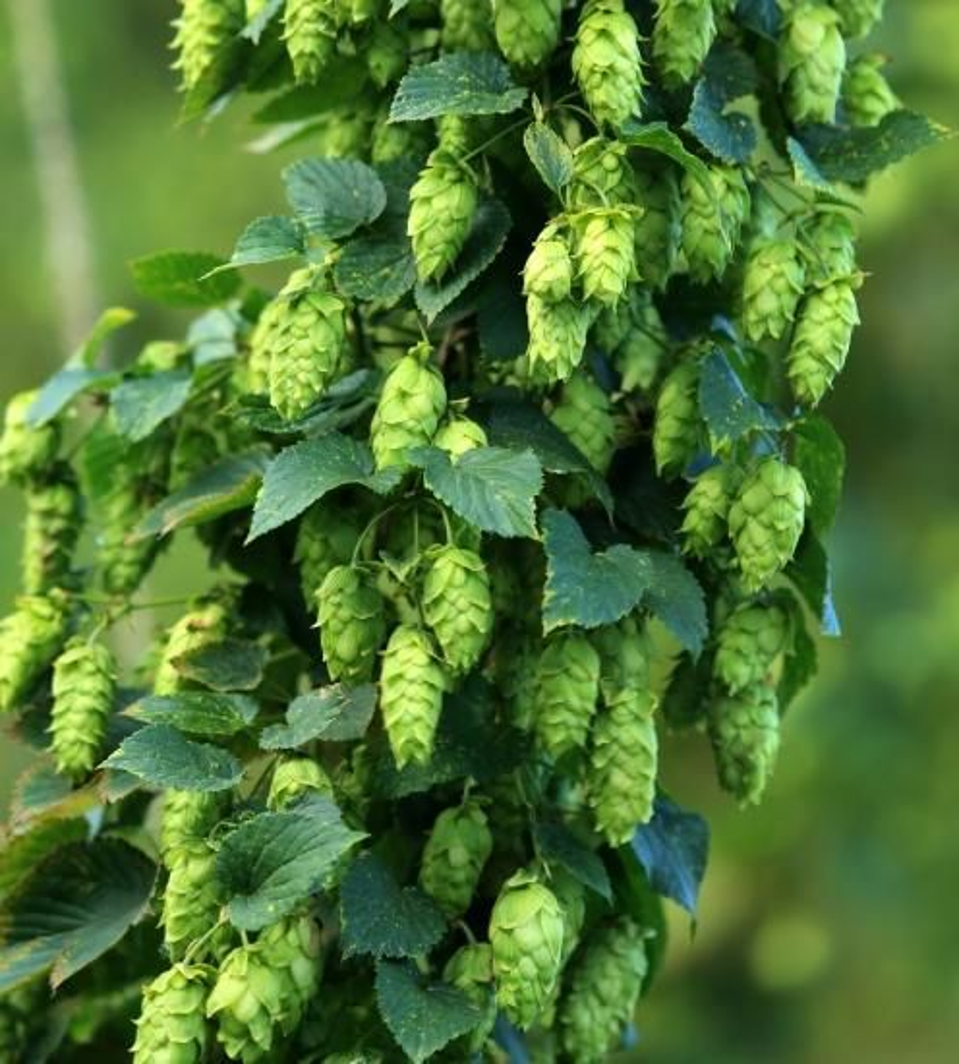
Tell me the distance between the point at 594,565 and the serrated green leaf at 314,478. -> about 8.6 cm
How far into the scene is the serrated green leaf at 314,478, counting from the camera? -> about 84.7 cm
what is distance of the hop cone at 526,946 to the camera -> about 84.7 cm
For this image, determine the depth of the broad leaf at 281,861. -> about 83.7 cm
